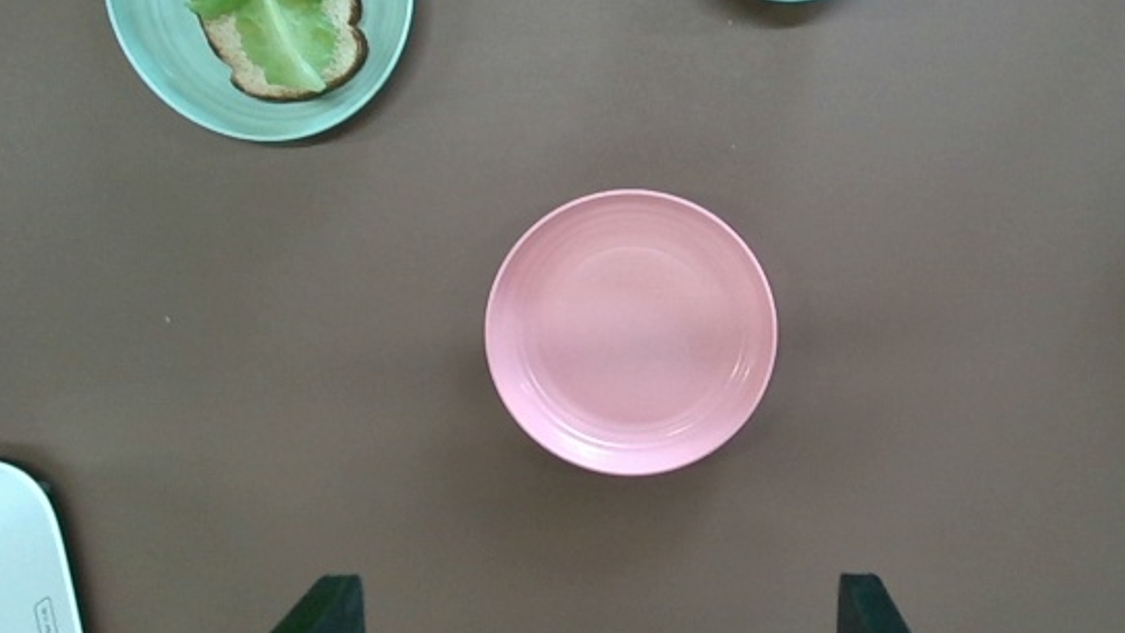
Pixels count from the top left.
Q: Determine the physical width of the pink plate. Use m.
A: 0.197 m.
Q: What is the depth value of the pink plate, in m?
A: 0.568 m.
